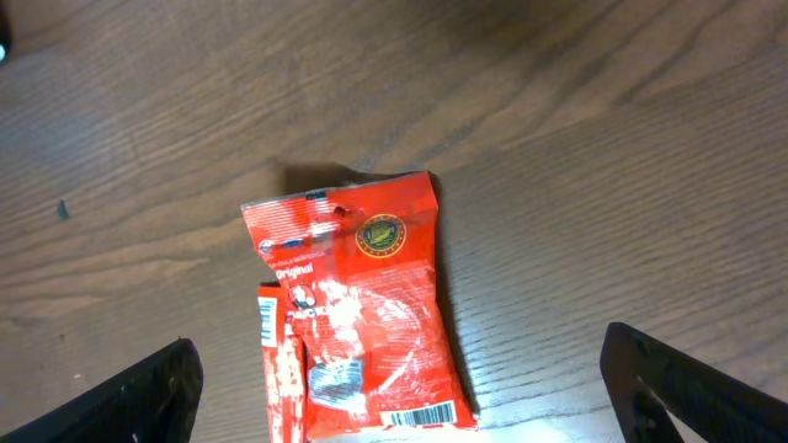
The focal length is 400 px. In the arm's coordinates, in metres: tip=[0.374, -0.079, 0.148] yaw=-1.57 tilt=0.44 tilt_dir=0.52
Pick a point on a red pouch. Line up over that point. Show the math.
Red pouch: at (283, 345)
Where the gripper would land: (449, 264)
Offset right in the image ≈ -0.110 m
Offset up in the image ≈ -0.059 m
Image right, in the arm's axes = (cos(yaw), sin(yaw)) = (cos(-1.57), sin(-1.57)) = (0.001, -1.000)
Image up, in the arm's axes = (-sin(yaw), cos(yaw)) = (1.000, 0.001)
Move = offset right × image right + offset up × image up = -0.110 × (0.001, -1.000) + (-0.059) × (1.000, 0.001) = (-0.059, 0.110) m
New position = tip + move = (0.374, -0.079) + (-0.059, 0.110) = (0.315, 0.031) m
Distance to move = √((-0.059)² + 0.110²) = 0.125 m
Lined up before the move (within 0.02 m)? 0.125 ≥ 0.02, so no
